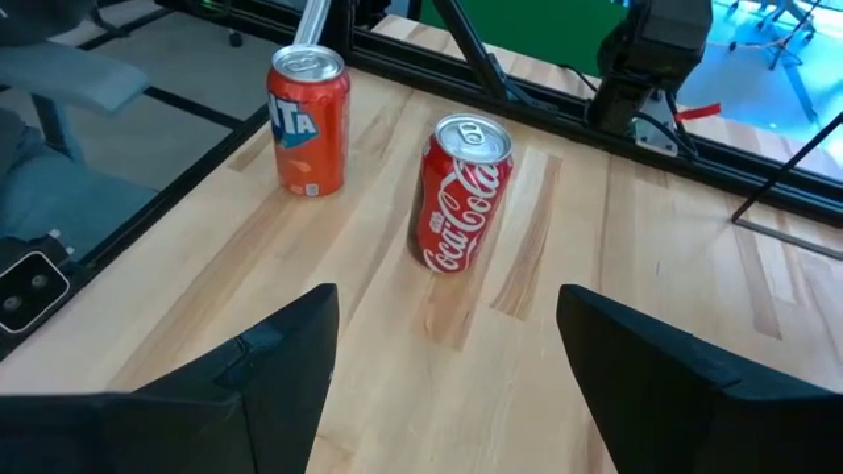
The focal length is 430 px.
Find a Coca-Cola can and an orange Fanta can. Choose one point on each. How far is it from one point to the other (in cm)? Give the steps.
Coca-Cola can: pixel (464, 192), depth ≈ 29.1 cm
Orange Fanta can: pixel (306, 120), depth ≈ 33.2 cm
Offset across the image ≈ 13.3 cm
Depth offset = 33.2 - 29.1 = 4.1 cm
Straight-line distance = √(offset across the image² + depth offset²) = √(13.3² + 4.1²) = 13.9 cm
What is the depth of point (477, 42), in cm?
49.6
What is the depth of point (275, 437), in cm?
6.9
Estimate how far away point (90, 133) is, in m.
1.678
